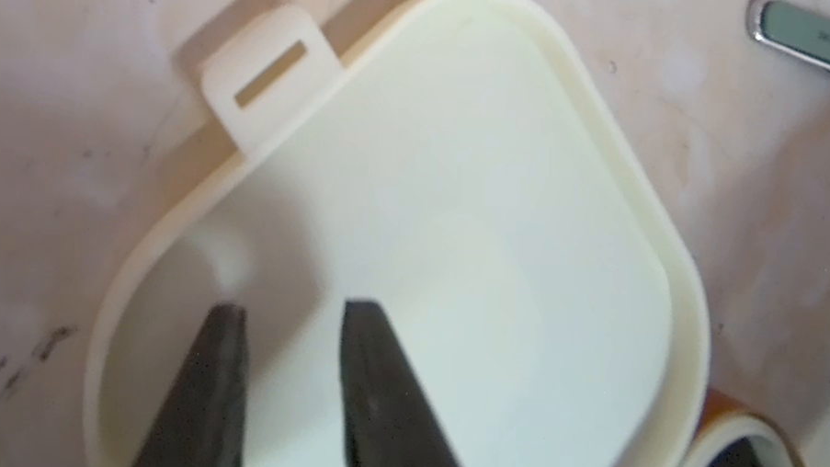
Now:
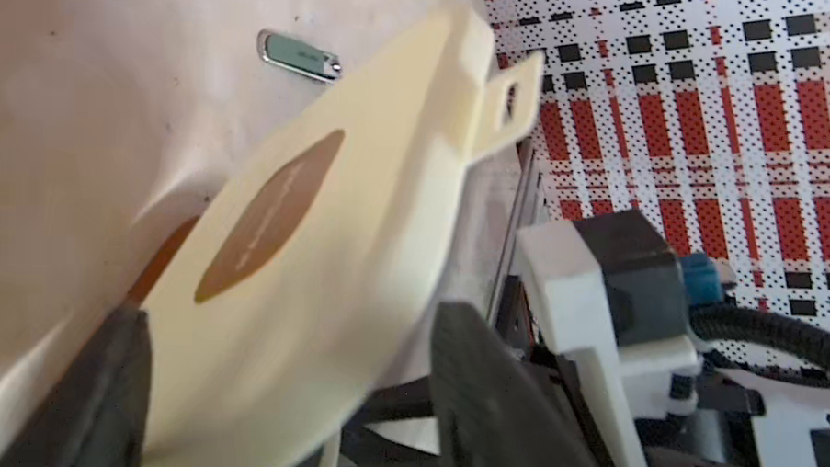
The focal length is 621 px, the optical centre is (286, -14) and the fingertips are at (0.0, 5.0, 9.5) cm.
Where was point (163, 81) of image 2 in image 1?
[597, 66]
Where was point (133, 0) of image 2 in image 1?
out of view
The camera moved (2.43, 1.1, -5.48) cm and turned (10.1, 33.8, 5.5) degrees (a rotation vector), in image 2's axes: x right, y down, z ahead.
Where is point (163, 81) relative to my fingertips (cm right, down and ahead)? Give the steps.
In image 1: (597, 66)
Lens distortion: small
Corrected for the turn = (597, 66) rotated by (-10.1, -33.8, -5.5) degrees = (222, 158)
Parallax in y = 158 - 81 = 77 px
Pixels from centre = 158 - (-14) = 172 px
Depth = (focal length · move down - pixels from centre · move ahead) / parallax = (621 · 1.1 - 172 · (-5.48)) / 77 = (683.1 - (-942.56)) / 77 = 1625.66 / 77 = 21.1 cm
Right of the camera ≈ -4.2 cm
Down from the camera ≈ 3.0 cm
From the fingertips = (right, down, depth) - fingertips = (-4.2, 3.0, 21.1) - (0.0, 5.0, 9.5) = (-4.2, -2.0, 11.6) cm
Between the fingers? no
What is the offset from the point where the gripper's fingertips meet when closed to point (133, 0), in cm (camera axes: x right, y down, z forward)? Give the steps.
In image 1: out of view, so can't triangulate
Depth ≈ 19.9 cm
Right of the camera = (x - centre x) · depth / focal length = (133 - 286) · 19.9 / 621 = -4.9 cm
Down from the camera = (y - centre y) · depth / focal length = (0 - (-14)) · 19.9 / 621 = 0.4 cm
From the fingertips = (right, down, depth) - fingertips = (-4.9, 0.4, 19.9) - (0.0, 5.0, 9.5) = (-4.9, -4.6, 10.4) cm
Between the fingers? no
